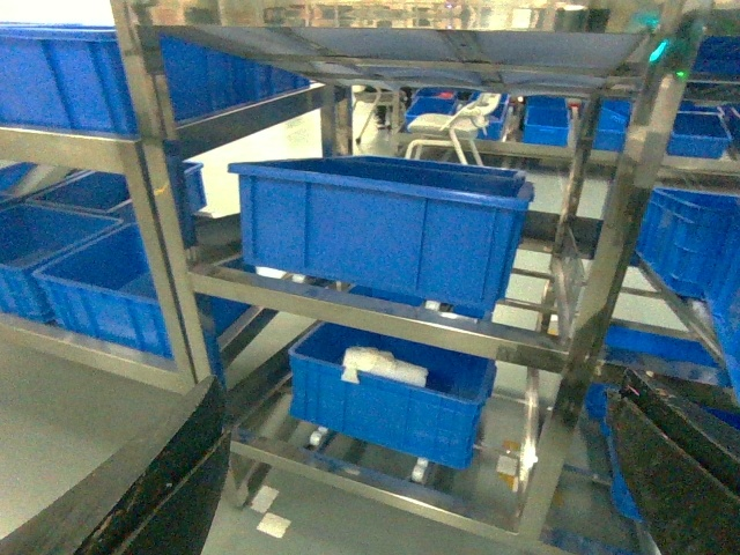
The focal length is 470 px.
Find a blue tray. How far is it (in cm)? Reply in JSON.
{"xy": [430, 422], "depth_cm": 93.5}
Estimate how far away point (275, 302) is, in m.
0.749
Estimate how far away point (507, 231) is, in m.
0.644
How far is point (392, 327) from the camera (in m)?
0.689
